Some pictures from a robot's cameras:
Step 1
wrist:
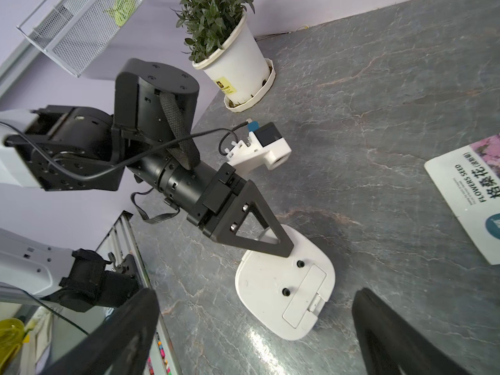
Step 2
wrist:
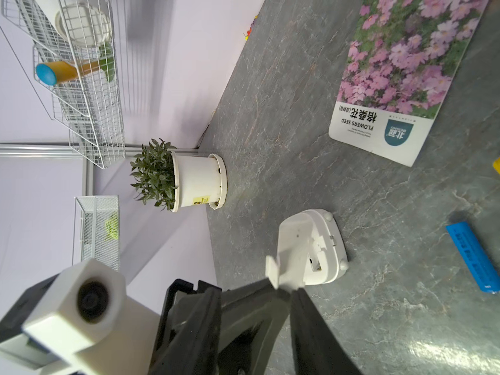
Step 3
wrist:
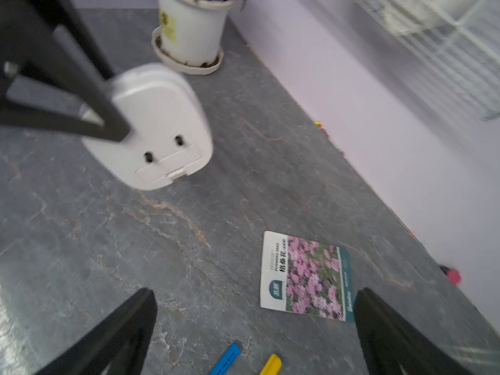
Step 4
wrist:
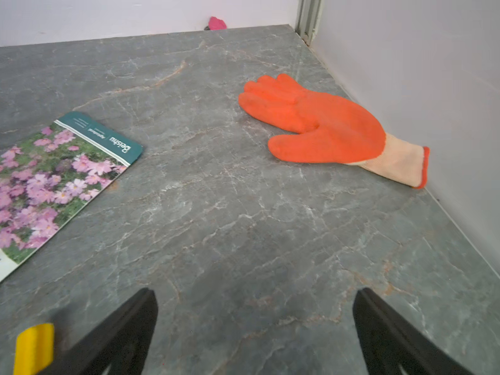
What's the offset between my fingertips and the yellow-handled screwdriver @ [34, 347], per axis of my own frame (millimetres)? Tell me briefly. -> The move is 130mm to the left, 50mm down and 7mm forward.
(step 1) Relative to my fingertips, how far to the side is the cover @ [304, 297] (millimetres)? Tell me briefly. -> Estimate: 51mm to the right.
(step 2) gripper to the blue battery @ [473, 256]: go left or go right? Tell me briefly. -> Confirmed: right.
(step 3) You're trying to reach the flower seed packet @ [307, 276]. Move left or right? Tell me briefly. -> Right, I think.
